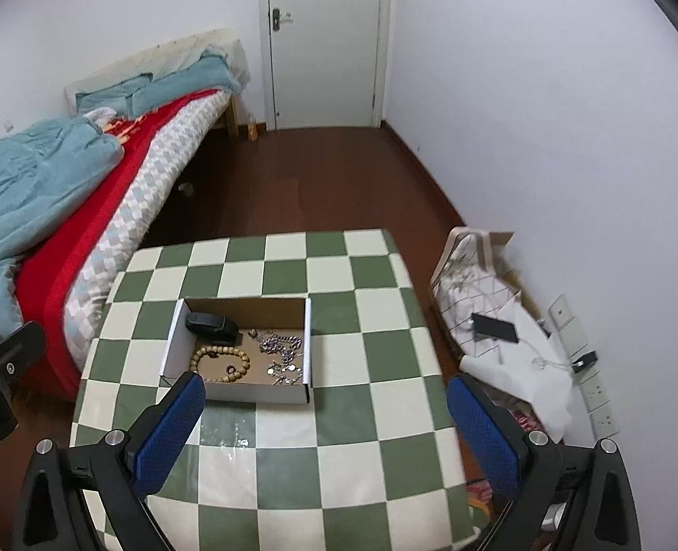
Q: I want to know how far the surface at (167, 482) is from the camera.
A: 9.8 in
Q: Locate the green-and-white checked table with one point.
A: (351, 448)
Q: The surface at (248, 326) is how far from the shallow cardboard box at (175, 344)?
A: 4.6 in
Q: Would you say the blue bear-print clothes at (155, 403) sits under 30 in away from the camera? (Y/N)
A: I can't see the blue bear-print clothes here.
